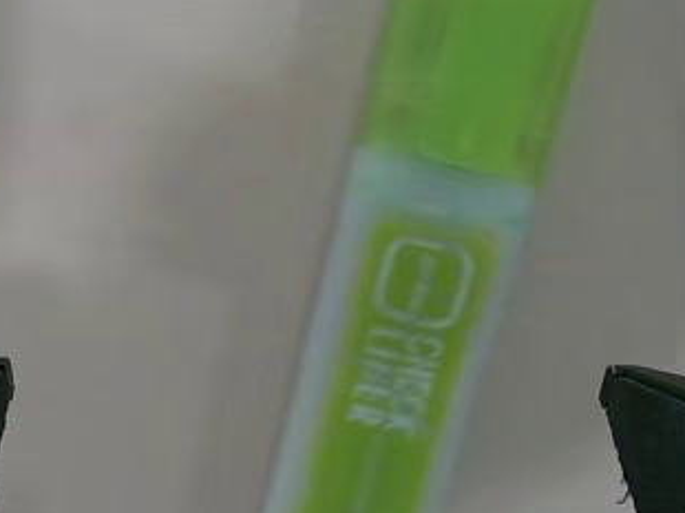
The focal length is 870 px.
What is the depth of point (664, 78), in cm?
11.6
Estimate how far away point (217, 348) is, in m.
0.13
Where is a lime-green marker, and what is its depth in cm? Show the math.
Position in the image: (489, 9)
Endpoints: (327, 255), (503, 306)
Apparent size = √((503 − 327)² + (306 − 255)²) = 183 px
Real size ≈ 2.5 cm
Distance = focal length × real size ÷ apparent size = 870 × 2.5 ÷ 183 = 11.9 cm
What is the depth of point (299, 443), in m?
0.13
